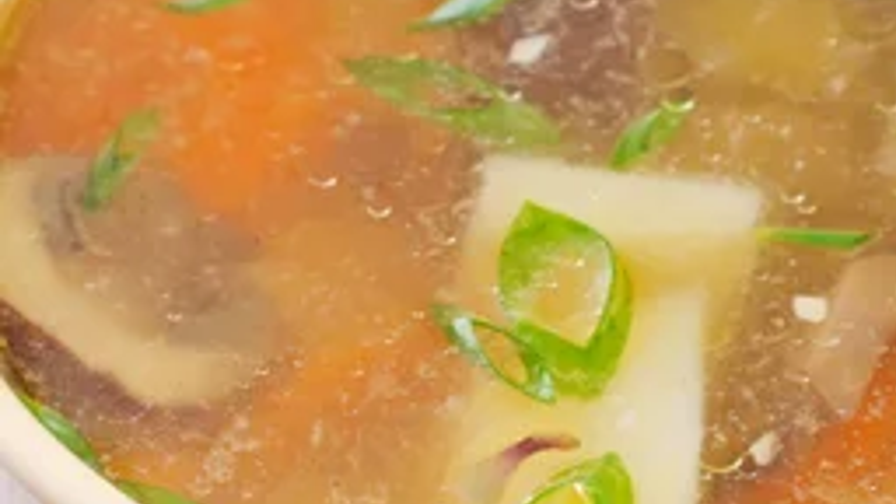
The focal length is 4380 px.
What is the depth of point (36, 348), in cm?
41.0
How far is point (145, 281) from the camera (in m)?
0.414
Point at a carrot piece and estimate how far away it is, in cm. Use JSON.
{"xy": [831, 481], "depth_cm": 40.4}
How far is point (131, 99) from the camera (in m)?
0.427
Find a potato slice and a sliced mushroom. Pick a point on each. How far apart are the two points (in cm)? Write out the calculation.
Potato slice: pixel (761, 29), depth ≈ 43.8 cm
Sliced mushroom: pixel (862, 323), depth ≈ 41.5 cm
Gap in the image plane ≈ 3.1 cm
Depth gap = 43.8 - 41.5 = 2.3 cm
Total distance = √(gap in the image plane² + depth gap²) = √(3.1² + 2.3²) = 3.9 cm
